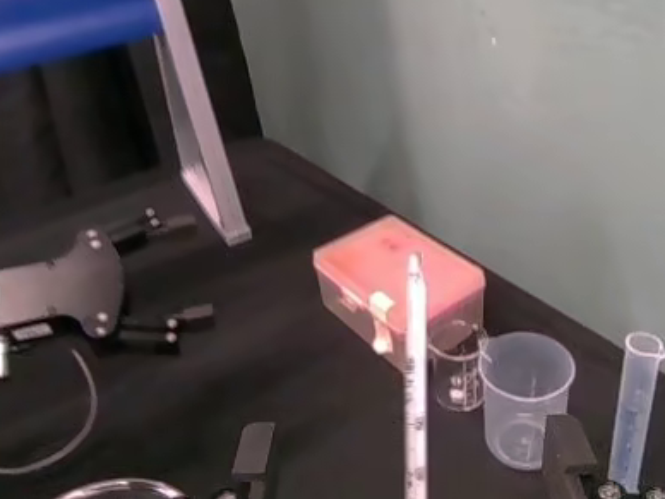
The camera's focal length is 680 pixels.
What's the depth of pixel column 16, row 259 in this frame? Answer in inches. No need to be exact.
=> Approximately 28 in.
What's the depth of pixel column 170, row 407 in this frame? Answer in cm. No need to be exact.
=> Approximately 51 cm.
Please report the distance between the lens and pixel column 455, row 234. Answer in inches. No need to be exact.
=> Approximately 43 in.
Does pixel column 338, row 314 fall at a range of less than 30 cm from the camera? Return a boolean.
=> False
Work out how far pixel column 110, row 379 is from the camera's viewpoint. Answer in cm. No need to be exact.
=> Approximately 54 cm.
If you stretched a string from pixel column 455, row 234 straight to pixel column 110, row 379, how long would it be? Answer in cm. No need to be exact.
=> Approximately 68 cm.
